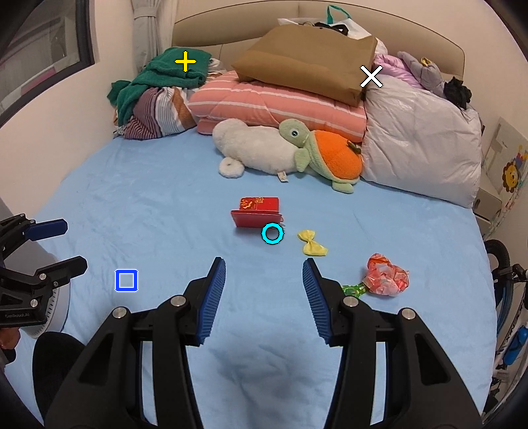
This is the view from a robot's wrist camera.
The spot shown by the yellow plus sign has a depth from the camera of 719 mm.
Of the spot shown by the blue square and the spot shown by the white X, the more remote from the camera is the spot shown by the white X.
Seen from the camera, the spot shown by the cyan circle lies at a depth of 414 mm.
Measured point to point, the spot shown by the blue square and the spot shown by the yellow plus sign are 946 mm apart.
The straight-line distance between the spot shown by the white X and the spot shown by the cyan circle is 552 mm.
